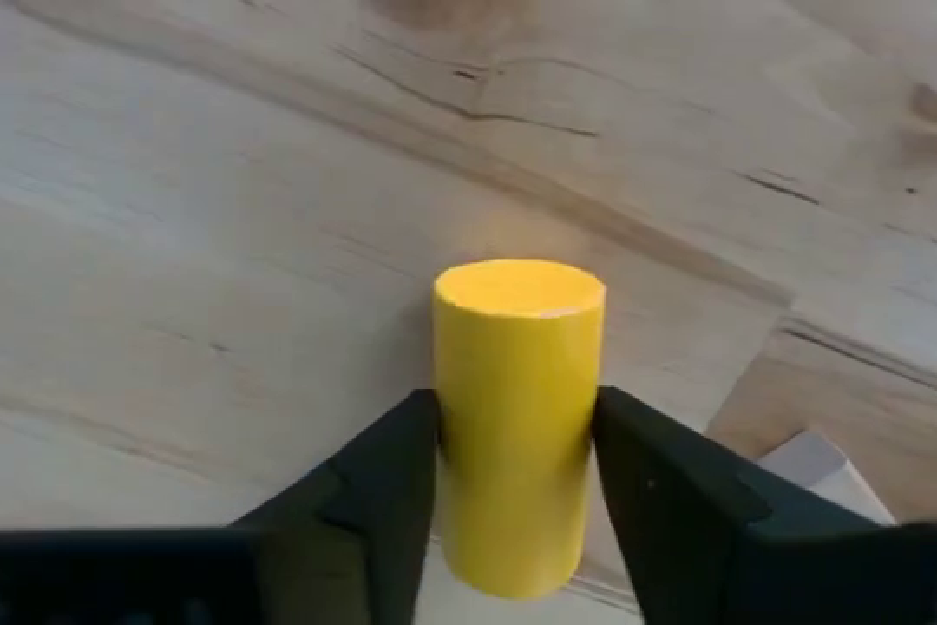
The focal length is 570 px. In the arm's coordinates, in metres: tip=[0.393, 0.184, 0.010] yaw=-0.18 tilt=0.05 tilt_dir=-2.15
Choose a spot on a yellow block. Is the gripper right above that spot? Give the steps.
Yellow block: pixel (517, 306)
Where the gripper would land: (524, 409)
Error right in the image ≈ -0.003 m
Error up in the image ≈ 0.025 m
Image right, in the arm's axes = (cos(yaw), sin(yaw)) = (cos(-0.18), sin(-0.18)) = (0.984, -0.179)
Image up, in the arm's axes = (-sin(yaw), cos(yaw)) = (0.179, 0.984)
Move = error right · image right + error up · image up = -0.003 · (0.984, -0.179) + 0.025 · (0.179, 0.984) = (0.002, 0.025) m
New position = tip + move = (0.393, 0.184) + (0.002, 0.025) = (0.395, 0.209) m
Distance to move = √(0.002² + 0.025²) = 0.025 m
Lined up (within 0.02 m)? 0.025 ≥ 0.02, so no
